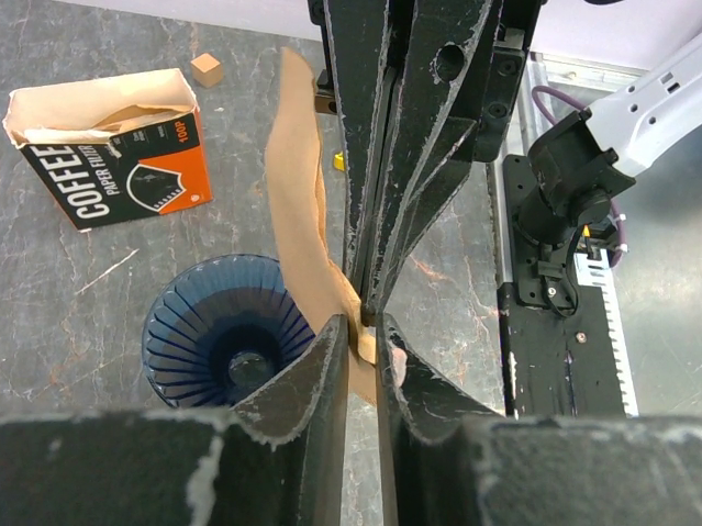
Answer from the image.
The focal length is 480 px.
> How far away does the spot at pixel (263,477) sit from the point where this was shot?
0.037 m
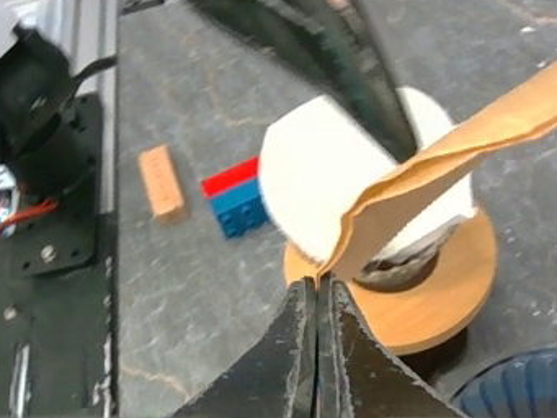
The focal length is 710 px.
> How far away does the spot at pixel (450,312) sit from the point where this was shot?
0.365 m
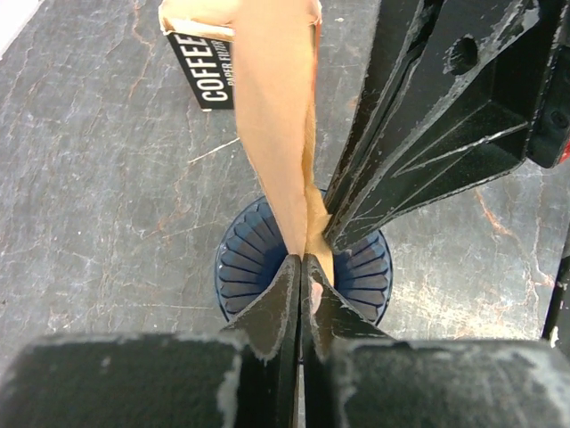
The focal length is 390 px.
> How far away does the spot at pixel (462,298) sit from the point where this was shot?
0.379 m
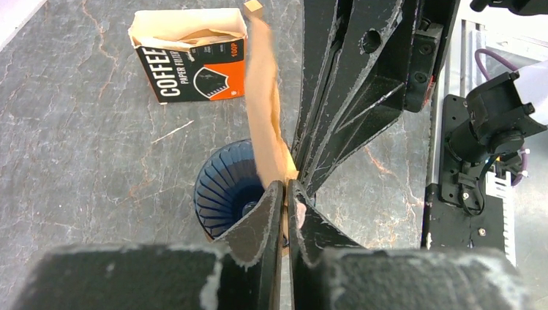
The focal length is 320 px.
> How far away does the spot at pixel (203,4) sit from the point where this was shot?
0.590 m
